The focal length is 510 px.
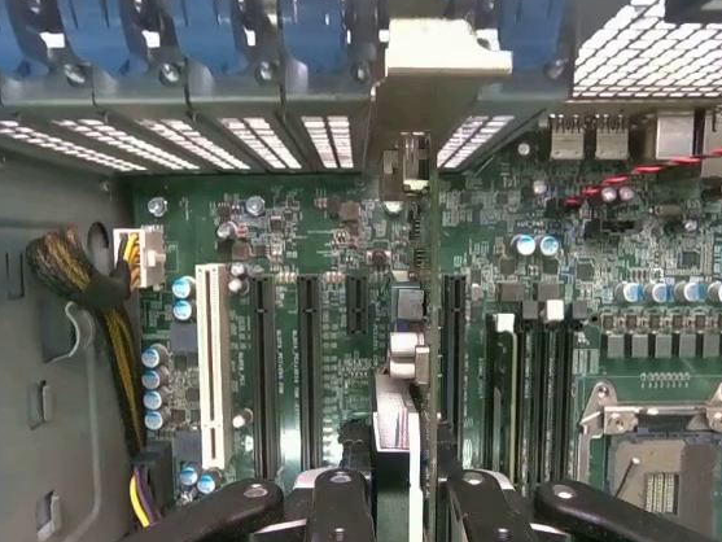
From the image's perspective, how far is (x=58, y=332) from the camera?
0.573ft

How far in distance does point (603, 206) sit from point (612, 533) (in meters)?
0.159

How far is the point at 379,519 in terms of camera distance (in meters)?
0.115

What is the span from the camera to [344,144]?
15.8cm

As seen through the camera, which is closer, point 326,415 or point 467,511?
point 467,511

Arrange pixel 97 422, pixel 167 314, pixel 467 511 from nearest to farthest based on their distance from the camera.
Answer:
pixel 467 511
pixel 97 422
pixel 167 314

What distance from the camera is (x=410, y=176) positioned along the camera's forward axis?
0.127 metres

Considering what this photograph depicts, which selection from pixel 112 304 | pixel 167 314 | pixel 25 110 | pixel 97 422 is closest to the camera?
pixel 25 110

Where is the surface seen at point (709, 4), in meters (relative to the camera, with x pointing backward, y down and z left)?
(-0.085, -0.044, -0.058)

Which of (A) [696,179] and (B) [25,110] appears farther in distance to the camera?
(A) [696,179]

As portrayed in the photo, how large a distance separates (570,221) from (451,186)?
5.3 centimetres

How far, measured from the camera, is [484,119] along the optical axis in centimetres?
12.8

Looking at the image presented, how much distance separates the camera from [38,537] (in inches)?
6.36

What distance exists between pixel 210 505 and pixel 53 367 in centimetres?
11.0

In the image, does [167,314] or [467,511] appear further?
[167,314]

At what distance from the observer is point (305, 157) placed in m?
0.181

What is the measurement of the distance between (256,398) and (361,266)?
73 mm

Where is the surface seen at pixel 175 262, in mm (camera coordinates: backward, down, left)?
(-220, -4, 79)

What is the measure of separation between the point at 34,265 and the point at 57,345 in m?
0.037

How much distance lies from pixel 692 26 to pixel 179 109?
0.121m

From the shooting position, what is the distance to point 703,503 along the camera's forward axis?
0.727 ft

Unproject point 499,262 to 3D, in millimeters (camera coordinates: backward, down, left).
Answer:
(-219, -4, -60)

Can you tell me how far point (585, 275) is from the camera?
0.219m
